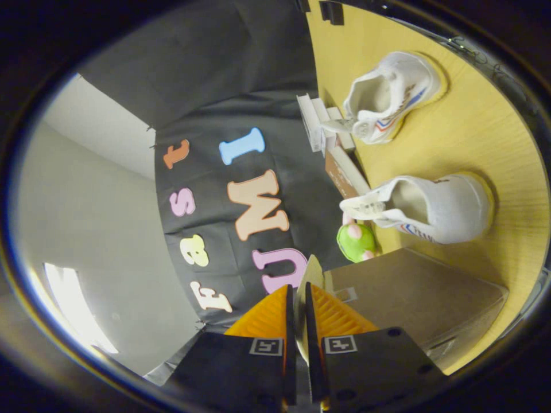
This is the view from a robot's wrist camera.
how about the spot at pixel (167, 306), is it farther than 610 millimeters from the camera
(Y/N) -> Y
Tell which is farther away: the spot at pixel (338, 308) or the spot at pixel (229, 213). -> The spot at pixel (229, 213)
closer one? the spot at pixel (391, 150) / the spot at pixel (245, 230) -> The spot at pixel (391, 150)
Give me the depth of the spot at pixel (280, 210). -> Approximately 1026 millimeters
